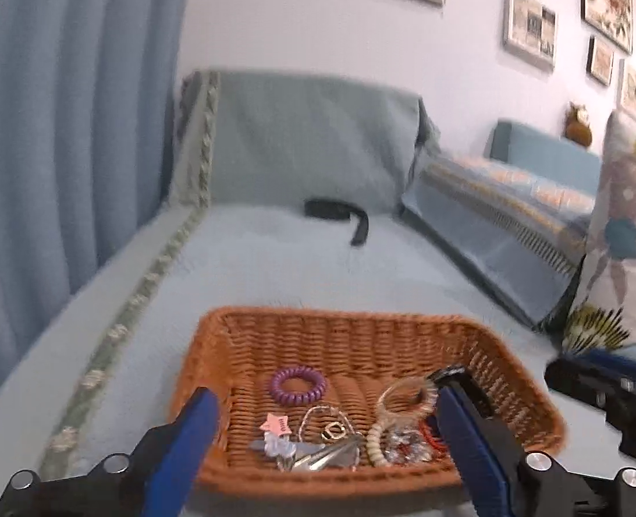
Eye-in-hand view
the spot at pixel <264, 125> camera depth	1064 millimetres
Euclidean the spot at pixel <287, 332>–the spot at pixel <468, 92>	1346 millimetres
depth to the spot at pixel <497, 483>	66 millimetres
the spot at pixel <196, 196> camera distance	1052 millimetres
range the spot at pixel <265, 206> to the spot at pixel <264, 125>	260 millimetres
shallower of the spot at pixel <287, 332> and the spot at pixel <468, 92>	the spot at pixel <287, 332>
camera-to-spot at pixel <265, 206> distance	1088 millimetres
